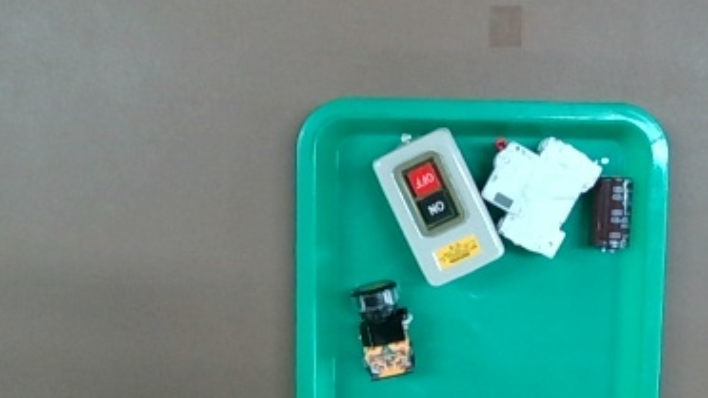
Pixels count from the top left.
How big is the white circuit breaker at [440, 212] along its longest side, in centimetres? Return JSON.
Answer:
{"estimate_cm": 9.8}
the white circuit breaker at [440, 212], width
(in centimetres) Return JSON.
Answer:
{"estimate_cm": 5.6}
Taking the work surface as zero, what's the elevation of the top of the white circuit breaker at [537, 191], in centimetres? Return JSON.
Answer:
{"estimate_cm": 3.6}
